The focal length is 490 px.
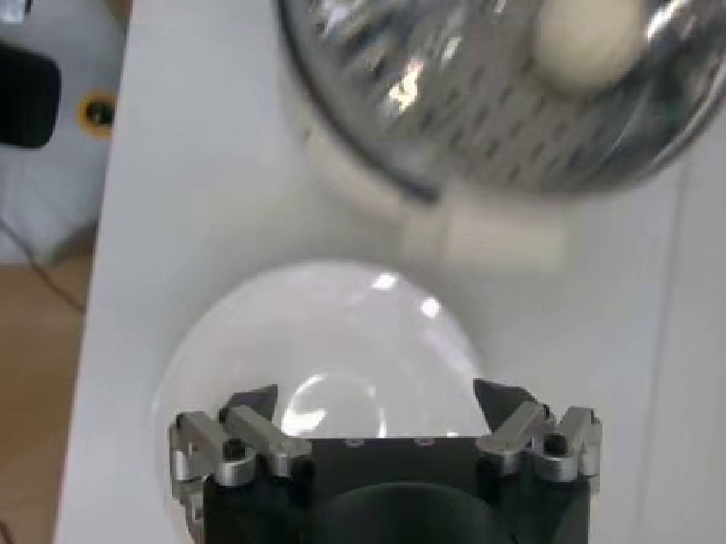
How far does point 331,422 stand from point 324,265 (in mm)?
150

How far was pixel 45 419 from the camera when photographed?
1.11 m

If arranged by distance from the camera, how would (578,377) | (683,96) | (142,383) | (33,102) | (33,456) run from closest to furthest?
1. (683,96)
2. (142,383)
3. (578,377)
4. (33,102)
5. (33,456)

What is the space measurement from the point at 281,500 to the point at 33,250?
3.221ft

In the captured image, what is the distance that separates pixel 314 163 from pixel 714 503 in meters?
0.59

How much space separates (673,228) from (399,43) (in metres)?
0.40

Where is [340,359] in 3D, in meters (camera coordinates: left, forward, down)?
(0.021, 0.460, 0.083)

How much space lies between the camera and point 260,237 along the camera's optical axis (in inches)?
17.73

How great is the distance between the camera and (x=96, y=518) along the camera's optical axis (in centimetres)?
41.7

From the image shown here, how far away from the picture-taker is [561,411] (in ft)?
1.69

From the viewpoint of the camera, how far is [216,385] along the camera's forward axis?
0.43 m

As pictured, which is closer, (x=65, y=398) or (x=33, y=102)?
(x=33, y=102)

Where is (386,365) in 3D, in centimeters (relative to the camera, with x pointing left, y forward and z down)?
(-2.3, 46.9, 9.1)

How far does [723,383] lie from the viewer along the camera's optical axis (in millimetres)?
558

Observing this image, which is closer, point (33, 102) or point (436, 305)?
point (436, 305)

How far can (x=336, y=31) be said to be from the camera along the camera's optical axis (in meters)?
0.32

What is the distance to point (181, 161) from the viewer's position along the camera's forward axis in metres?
0.43
